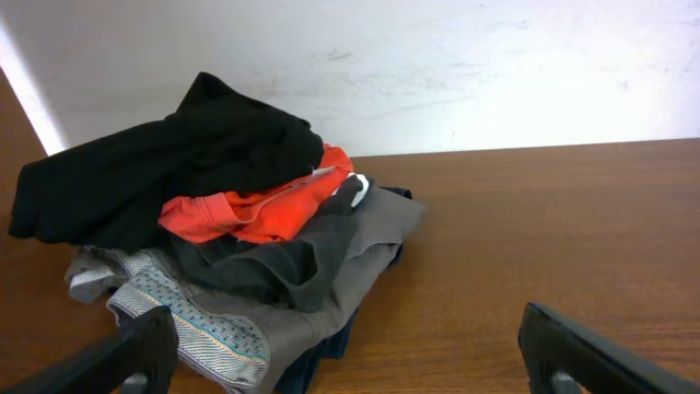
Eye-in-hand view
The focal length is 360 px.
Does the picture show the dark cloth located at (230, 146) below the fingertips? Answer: no
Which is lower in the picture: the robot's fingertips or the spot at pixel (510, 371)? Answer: the spot at pixel (510, 371)
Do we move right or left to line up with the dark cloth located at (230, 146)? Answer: left
